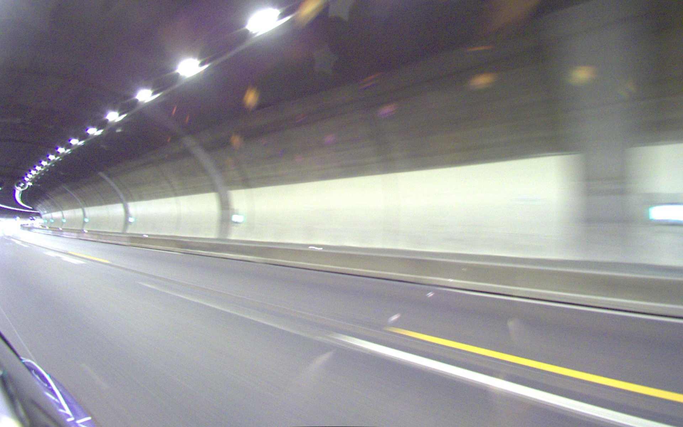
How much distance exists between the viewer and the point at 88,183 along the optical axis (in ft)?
133

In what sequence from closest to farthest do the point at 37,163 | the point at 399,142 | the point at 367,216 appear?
the point at 399,142 < the point at 367,216 < the point at 37,163

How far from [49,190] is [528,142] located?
71.0 m

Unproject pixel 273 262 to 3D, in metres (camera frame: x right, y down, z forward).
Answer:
(-1.92, 1.48, 10.87)

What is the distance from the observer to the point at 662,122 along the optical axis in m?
8.73

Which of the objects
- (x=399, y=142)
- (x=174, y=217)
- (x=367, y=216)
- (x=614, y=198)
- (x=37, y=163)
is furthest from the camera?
(x=37, y=163)

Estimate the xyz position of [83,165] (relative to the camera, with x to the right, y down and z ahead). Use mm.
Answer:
(-24975, -4518, 35008)

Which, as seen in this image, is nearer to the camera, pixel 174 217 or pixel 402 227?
pixel 402 227

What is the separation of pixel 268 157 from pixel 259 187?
2357 millimetres

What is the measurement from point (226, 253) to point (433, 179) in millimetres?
7956

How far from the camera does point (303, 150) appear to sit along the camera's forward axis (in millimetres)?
16613

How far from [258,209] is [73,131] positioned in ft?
55.1

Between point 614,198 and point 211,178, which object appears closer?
point 614,198

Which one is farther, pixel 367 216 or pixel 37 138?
pixel 37 138

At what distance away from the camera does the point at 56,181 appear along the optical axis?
157 ft

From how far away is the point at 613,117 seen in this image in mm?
9262

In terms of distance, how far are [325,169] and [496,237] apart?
7984mm

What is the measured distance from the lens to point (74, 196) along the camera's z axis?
50.6 m

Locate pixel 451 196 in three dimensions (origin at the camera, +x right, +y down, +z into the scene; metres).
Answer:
(4.13, -0.56, 12.69)

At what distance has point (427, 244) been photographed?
13.1 meters

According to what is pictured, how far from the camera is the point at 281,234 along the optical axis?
61.6 ft

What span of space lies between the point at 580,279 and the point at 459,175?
711 centimetres

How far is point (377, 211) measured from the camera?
14831mm
